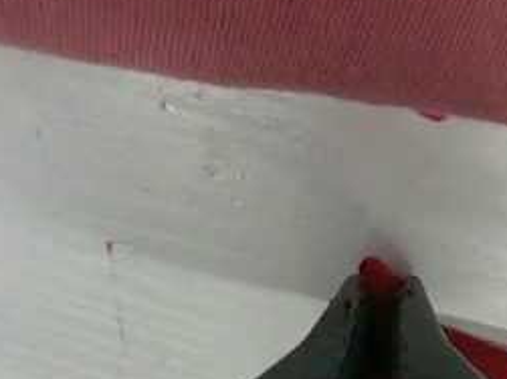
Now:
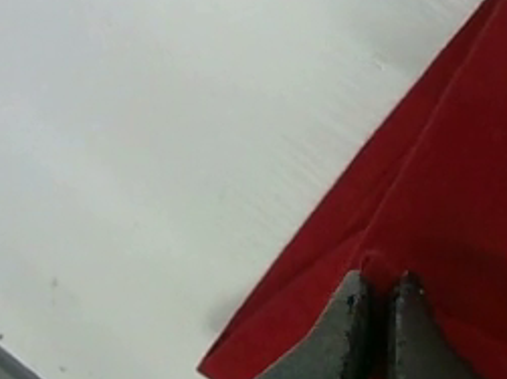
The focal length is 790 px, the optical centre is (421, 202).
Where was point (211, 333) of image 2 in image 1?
out of view
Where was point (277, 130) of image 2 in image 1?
out of view
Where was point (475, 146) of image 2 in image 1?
out of view
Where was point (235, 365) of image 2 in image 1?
out of view
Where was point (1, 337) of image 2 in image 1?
out of view
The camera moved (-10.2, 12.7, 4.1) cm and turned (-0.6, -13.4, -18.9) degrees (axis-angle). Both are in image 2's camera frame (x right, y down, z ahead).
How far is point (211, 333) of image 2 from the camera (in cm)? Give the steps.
Match in image 1: out of view, so can't triangulate
Estimated depth ~ 28.6 cm
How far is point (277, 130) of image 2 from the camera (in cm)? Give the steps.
Match in image 1: out of view, so can't triangulate
Estimated depth ~ 23.3 cm
